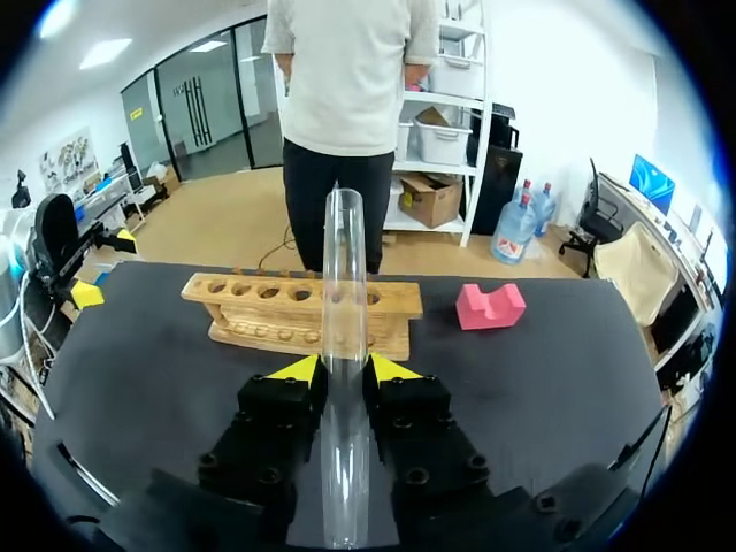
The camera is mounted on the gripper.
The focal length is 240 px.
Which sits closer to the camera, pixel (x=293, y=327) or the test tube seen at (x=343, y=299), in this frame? The test tube seen at (x=343, y=299).
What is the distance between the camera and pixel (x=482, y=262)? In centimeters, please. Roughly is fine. 145 centimeters.
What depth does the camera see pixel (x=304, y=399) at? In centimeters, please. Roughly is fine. 7 centimeters.
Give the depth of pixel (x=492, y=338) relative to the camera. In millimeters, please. 252 millimeters.
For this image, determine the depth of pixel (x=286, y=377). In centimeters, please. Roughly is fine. 9 centimeters.
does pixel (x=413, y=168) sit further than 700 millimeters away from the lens Yep.
